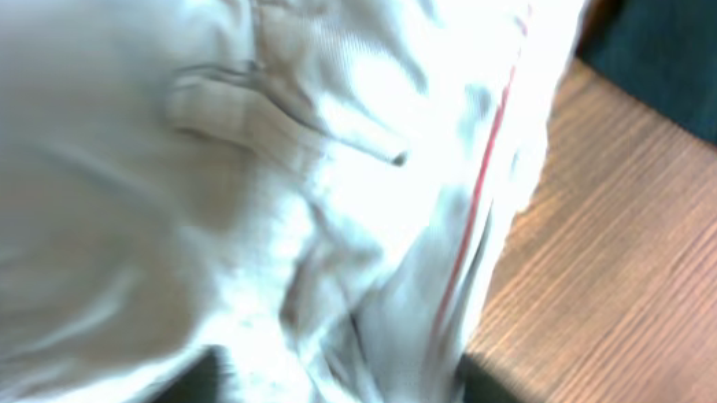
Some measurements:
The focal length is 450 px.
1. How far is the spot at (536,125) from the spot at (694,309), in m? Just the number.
0.197
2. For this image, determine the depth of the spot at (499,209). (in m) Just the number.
0.189
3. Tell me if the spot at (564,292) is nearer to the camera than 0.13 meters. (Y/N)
N
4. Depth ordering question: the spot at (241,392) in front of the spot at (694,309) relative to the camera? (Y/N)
Y
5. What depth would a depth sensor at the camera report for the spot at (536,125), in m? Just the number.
0.189
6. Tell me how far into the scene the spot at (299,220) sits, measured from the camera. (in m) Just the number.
0.153
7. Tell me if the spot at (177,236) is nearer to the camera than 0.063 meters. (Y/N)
N
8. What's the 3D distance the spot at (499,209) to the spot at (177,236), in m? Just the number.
0.127
